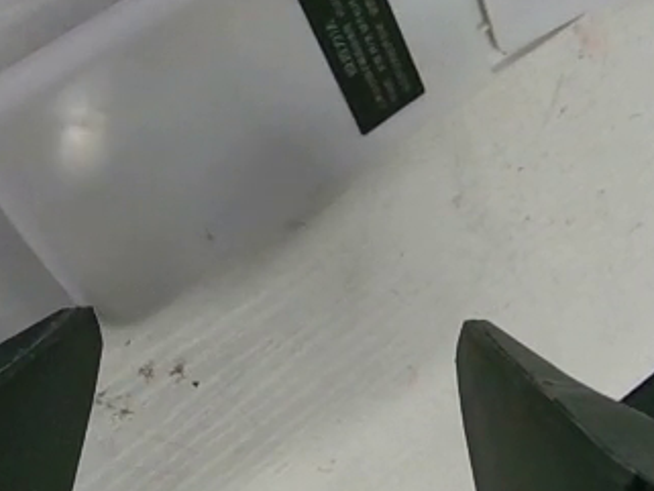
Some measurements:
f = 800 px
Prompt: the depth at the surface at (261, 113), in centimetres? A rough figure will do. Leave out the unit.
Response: 15

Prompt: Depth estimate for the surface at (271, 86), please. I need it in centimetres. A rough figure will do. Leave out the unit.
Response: 15

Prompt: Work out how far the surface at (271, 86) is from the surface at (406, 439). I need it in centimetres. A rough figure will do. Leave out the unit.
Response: 12

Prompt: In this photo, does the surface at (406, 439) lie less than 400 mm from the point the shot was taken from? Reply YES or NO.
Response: YES

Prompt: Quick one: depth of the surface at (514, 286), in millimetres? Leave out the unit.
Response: 227

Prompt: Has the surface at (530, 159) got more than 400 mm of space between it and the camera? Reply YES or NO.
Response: NO

